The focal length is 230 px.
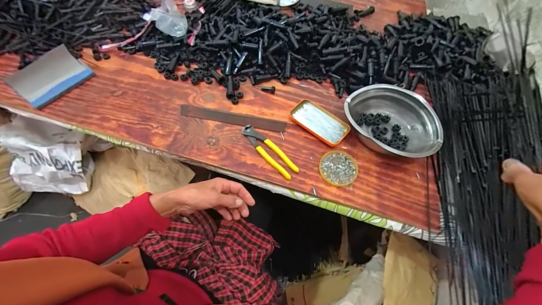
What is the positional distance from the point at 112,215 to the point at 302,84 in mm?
543

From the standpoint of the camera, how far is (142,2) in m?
0.849

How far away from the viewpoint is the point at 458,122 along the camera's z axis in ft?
1.862

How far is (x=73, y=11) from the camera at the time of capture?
0.771 meters

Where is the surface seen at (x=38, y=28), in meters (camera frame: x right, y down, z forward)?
(-0.714, -0.383, 0.709)

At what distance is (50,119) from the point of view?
605 mm

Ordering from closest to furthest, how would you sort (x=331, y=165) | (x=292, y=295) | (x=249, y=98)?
(x=331, y=165), (x=249, y=98), (x=292, y=295)

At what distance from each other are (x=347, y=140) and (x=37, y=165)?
45.47 inches

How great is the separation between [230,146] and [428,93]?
569 millimetres

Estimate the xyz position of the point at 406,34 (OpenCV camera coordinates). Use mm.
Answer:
(430, -377, 733)

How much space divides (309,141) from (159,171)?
609mm

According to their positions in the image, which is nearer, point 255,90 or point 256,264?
point 256,264

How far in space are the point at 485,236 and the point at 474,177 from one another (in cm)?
12.7

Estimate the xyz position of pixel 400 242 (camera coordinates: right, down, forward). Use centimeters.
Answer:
(38.0, 26.5, 67.7)

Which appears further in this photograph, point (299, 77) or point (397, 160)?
point (299, 77)

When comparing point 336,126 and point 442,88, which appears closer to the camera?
point 336,126

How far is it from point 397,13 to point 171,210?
98.5cm

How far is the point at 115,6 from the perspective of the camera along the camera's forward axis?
2.705ft

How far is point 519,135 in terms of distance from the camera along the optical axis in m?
0.533

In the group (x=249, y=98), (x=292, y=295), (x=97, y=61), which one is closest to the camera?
(x=249, y=98)

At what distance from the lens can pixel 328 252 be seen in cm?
109.6

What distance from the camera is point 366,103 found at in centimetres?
58.7

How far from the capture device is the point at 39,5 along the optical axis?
29.57 inches
